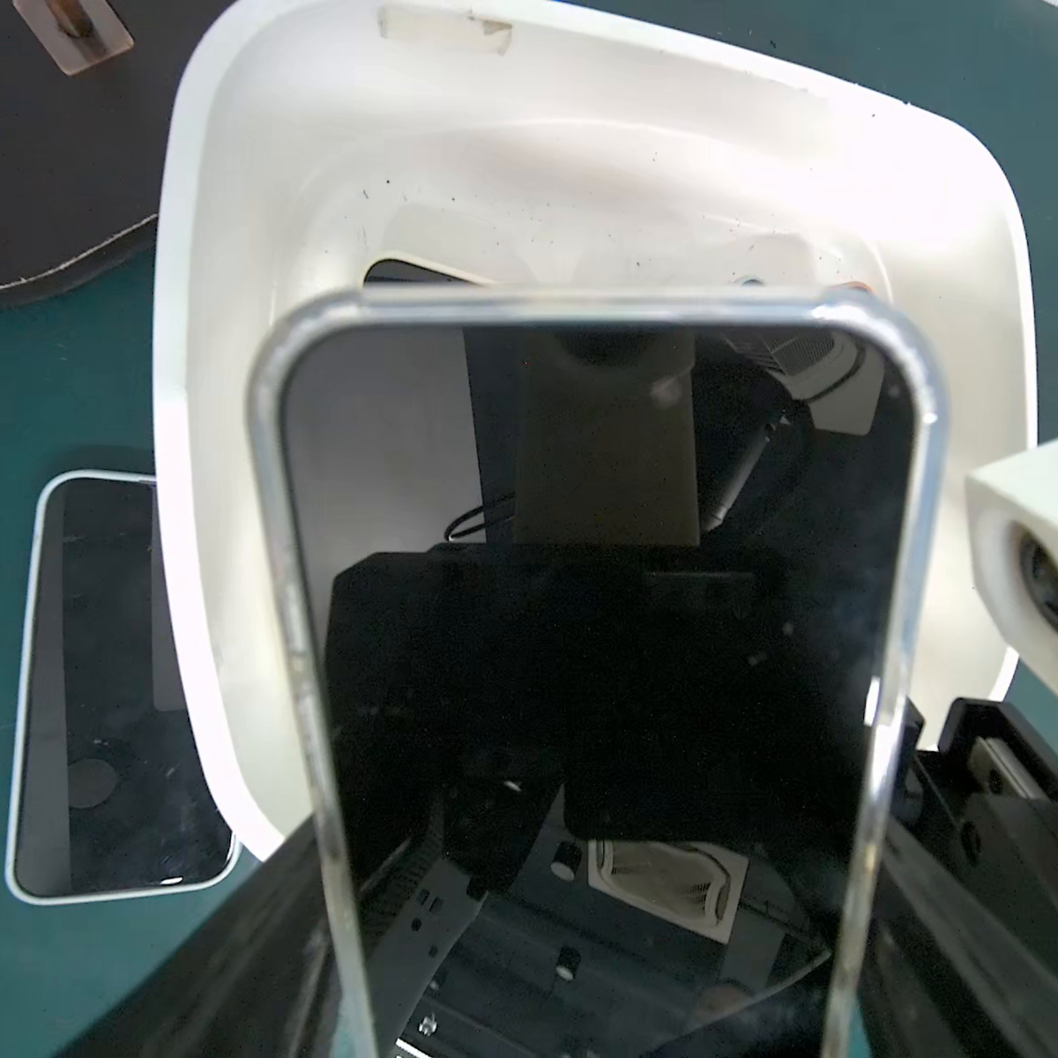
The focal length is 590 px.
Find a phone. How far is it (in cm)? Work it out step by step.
Pixel: (119, 828)
Edges: (119, 898), (150, 477)
Span in pixels = √((150 − 119)² + (898 − 477)²) = 422 px
Real span ≈ 15.2 cm
Depth = focal length × real span / span in pixels = 590 × 15.2 / 422 = 21.3 cm
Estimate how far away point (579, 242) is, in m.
0.285
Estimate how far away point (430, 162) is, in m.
0.252
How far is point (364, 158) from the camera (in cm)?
24.1
